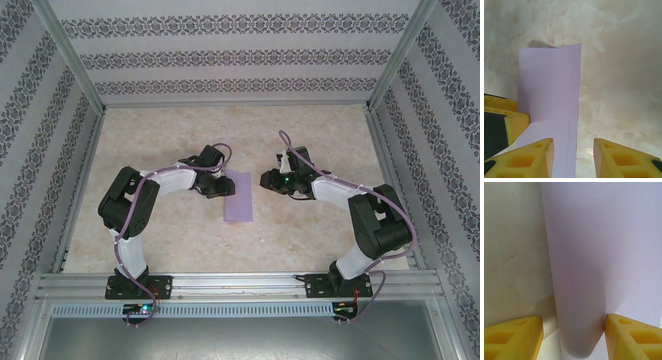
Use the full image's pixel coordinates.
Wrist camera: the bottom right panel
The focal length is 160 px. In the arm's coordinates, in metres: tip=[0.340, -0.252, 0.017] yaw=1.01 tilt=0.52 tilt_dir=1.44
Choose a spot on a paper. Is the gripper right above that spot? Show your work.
Paper: pixel (606, 243)
Where the gripper would land: (571, 321)
Gap right in the image: about 0.022 m
Gap up in the image: about 0.044 m
Image right, in the arm's axes = (cos(yaw), sin(yaw)) = (cos(1.01), sin(1.01)) = (0.532, 0.847)
Image up, in the arm's axes = (-sin(yaw), cos(yaw)) = (-0.847, 0.532)
Move = gap right * image right + gap up * image up = 0.022 * (0.532, 0.847) + 0.044 * (-0.847, 0.532) = (-0.026, 0.042) m
Target = tip + move = (0.340, -0.252) + (-0.026, 0.042) = (0.314, -0.210) m
Length of the move = sqrt((-0.026)^2 + 0.042^2) = 0.049 m
Lined up (within 0.02 m)? 0.049 >= 0.02, so no
